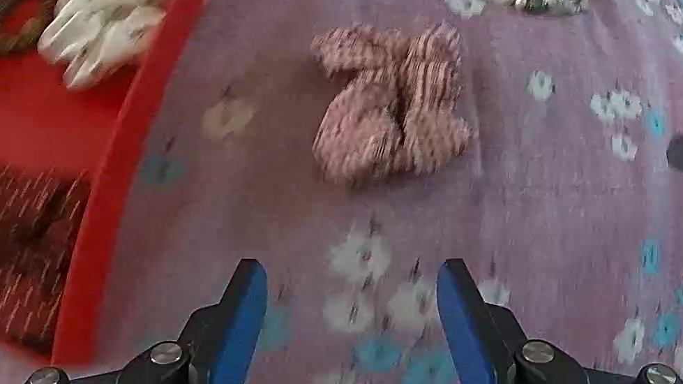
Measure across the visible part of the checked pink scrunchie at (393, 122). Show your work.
Actual size: about 6.3 cm
Edges: (327, 109), (460, 91)
Size in the image = sqrt((460 - 327)^2 + (109 - 91)^2) = 134 px
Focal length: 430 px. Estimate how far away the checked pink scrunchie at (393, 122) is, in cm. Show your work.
Distance = focal length * actual size / size in the image = 430 * 6.3 / 134 = 20.2 cm
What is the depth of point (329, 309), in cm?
17.6
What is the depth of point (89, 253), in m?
0.15
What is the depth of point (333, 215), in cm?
19.4
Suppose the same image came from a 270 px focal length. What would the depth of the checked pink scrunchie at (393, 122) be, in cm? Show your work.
Distance = focal length * actual size / size in the image = 270 * 6.3 / 134 = 12.7 cm
